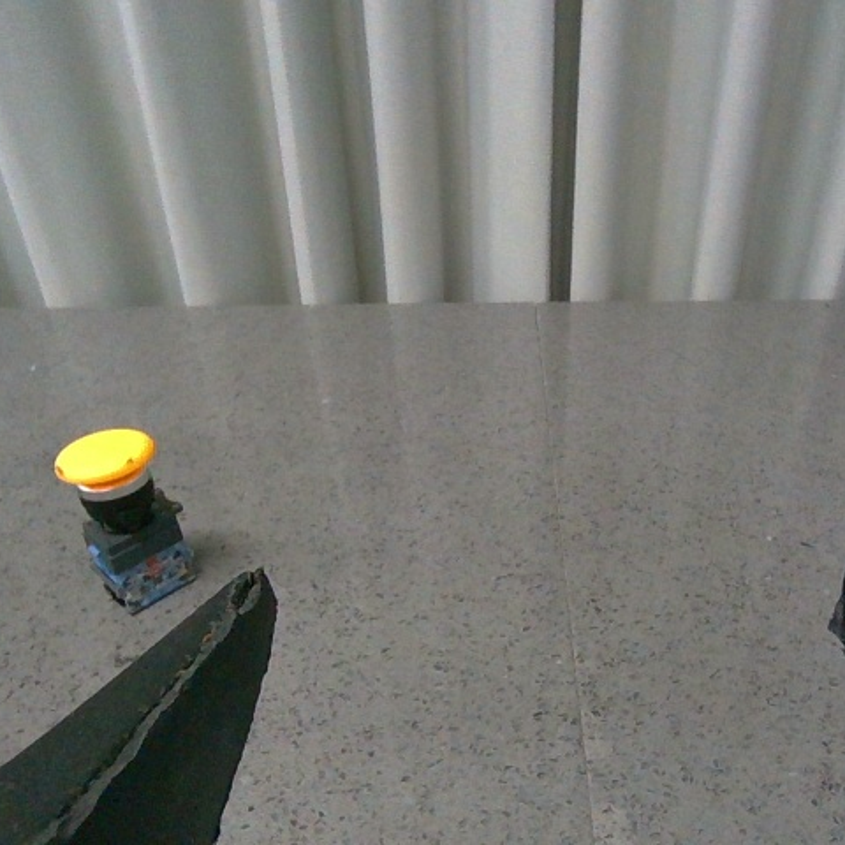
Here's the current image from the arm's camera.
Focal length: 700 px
Is the yellow button at (97, 458) to the gripper's left or to its right?
Answer:
Left, I think.
In the direction the gripper is pointing, how far off is the yellow button at (97, 458)?
Answer:
Roughly 167 mm.
